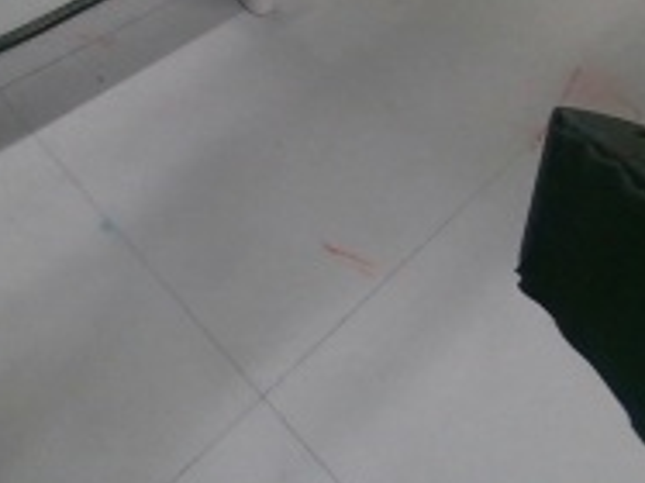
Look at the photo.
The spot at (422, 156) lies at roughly 21 cm from the camera.
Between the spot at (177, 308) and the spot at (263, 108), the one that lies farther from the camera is the spot at (263, 108).
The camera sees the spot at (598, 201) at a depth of 9 cm.
